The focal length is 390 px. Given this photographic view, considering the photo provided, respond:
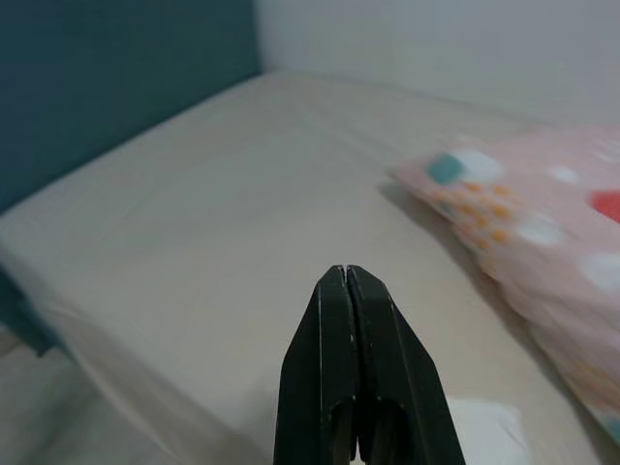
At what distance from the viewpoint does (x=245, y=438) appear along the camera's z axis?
38.3 cm

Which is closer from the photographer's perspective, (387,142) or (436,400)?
(436,400)

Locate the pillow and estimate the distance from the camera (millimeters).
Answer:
(542, 222), 402 millimeters

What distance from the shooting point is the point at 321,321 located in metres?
0.08

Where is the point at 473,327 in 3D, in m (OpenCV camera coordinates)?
(0.182, 0.114, 0.442)

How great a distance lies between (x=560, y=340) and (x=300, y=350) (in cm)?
38.7

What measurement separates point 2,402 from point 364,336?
108.1 cm

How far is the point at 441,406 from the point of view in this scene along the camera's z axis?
0.07 metres

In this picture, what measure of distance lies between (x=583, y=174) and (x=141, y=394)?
1.871 feet

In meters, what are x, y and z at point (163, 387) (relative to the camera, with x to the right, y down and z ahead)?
(-0.168, 0.182, 0.442)

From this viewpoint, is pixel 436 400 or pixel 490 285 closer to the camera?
pixel 436 400

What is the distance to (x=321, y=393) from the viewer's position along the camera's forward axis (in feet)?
0.22

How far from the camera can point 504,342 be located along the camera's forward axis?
42.7 cm

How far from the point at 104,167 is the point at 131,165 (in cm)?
5.9

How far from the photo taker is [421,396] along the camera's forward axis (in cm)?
6.7

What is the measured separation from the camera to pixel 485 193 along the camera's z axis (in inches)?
17.86

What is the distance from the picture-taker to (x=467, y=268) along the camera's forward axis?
0.50m

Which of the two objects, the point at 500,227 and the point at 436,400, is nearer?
the point at 436,400
